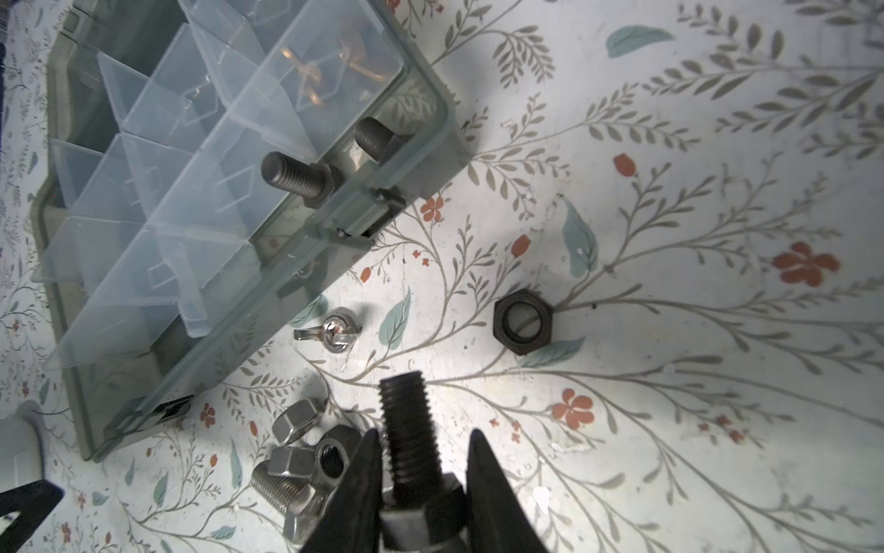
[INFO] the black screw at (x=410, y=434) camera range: 8.6 cm
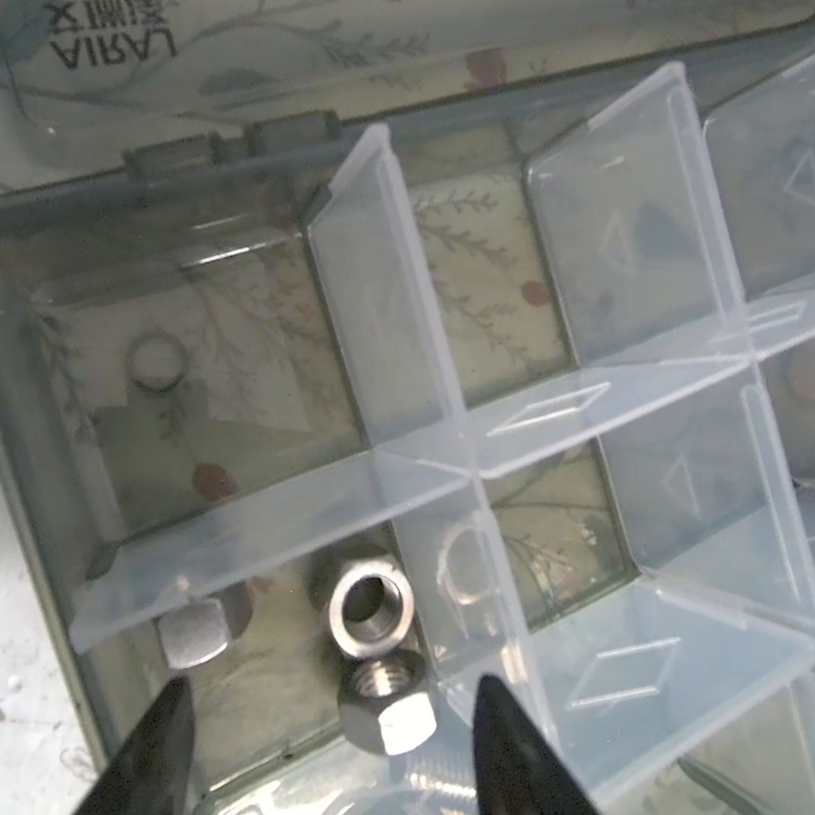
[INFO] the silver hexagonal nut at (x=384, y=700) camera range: 13.4 cm
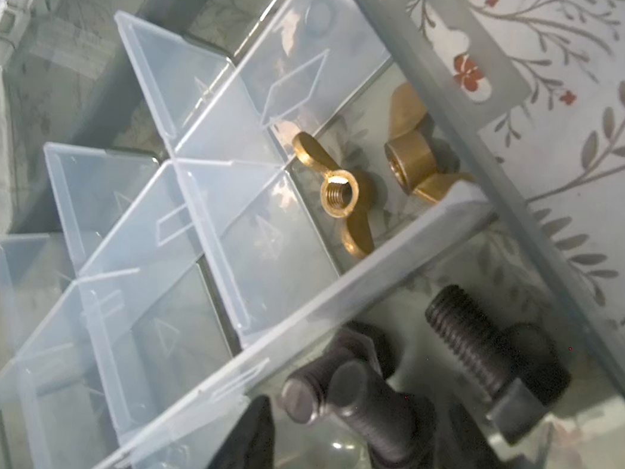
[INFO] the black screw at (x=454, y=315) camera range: 12.0 cm
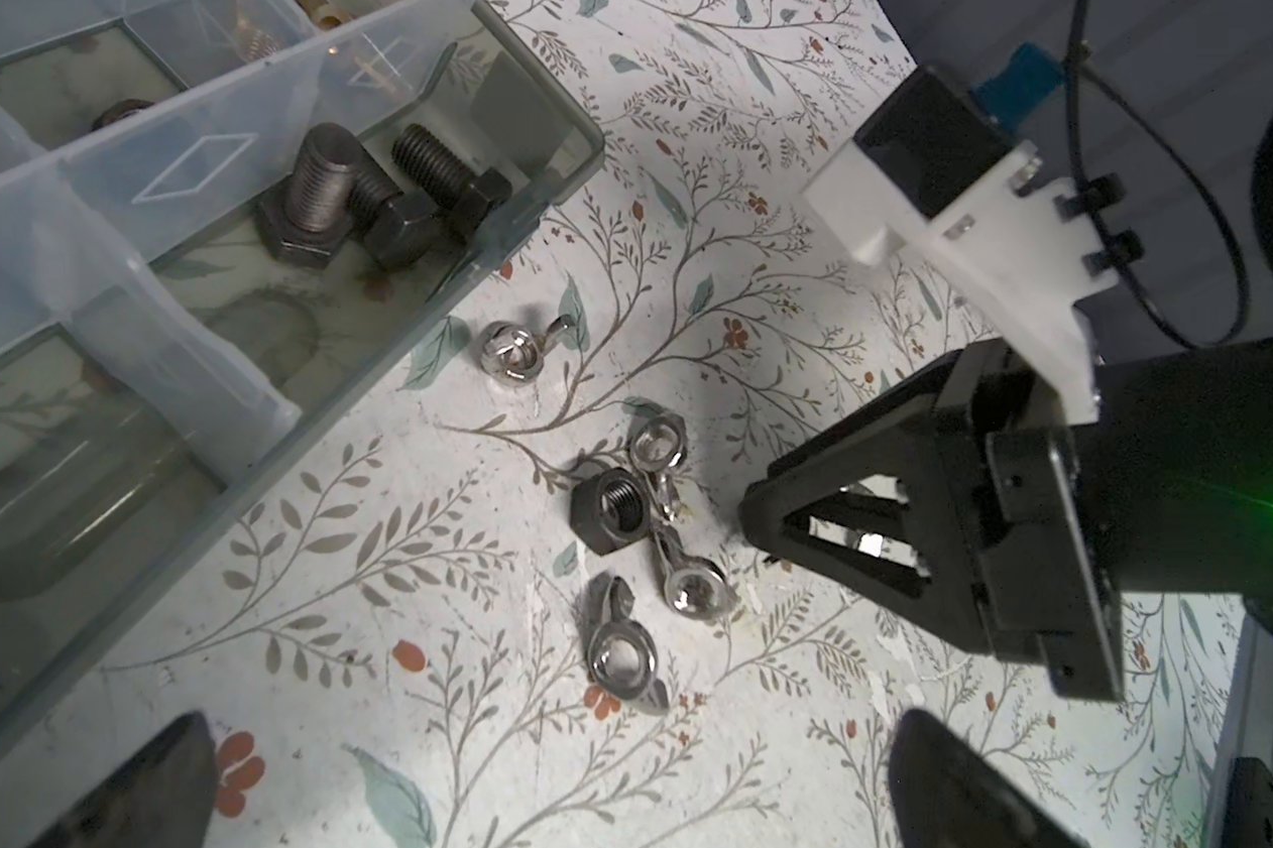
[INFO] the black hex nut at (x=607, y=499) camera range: 22.9 cm
